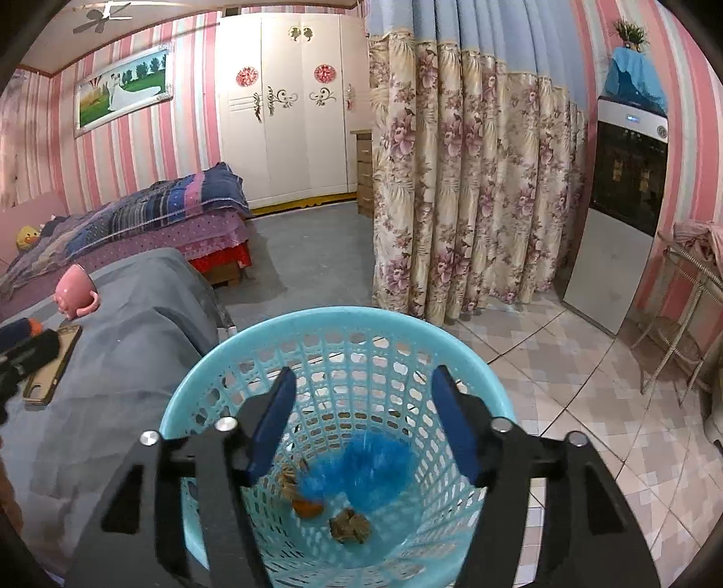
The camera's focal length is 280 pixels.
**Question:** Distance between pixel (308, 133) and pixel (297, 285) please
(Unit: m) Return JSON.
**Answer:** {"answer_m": 1.79}

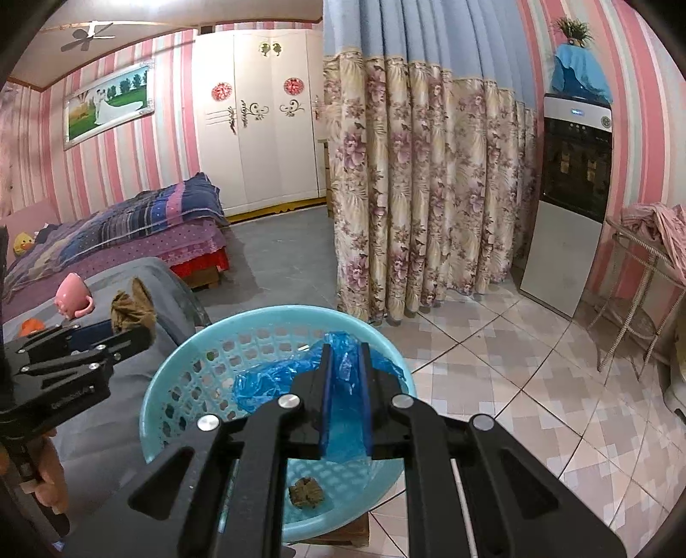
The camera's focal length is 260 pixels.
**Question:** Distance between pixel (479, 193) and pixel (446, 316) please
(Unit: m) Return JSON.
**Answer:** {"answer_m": 0.52}

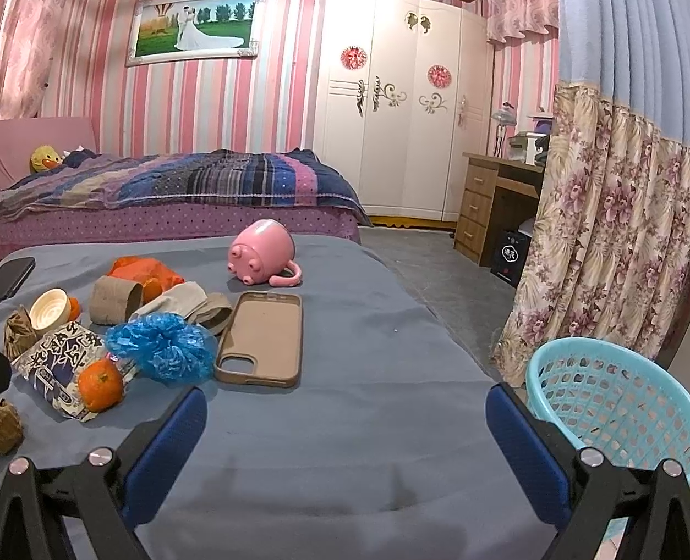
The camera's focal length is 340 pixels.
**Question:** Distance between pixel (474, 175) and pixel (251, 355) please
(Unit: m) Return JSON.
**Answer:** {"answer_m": 2.30}

